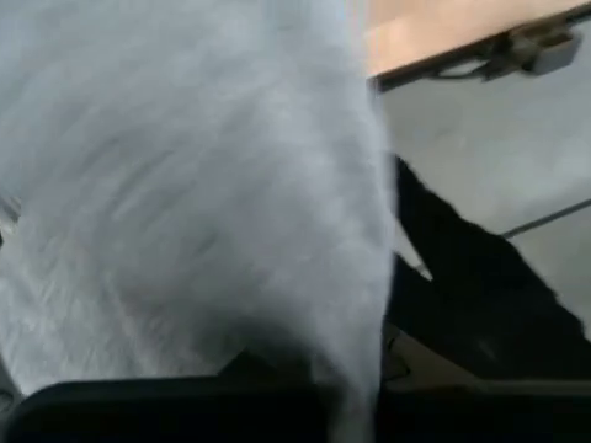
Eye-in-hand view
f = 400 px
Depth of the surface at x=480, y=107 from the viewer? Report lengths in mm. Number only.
1731
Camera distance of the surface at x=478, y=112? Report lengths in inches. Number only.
68.8
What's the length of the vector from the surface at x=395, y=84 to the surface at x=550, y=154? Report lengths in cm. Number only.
213.9
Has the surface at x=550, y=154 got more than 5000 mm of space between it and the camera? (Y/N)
N.
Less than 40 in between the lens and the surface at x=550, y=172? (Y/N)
N.
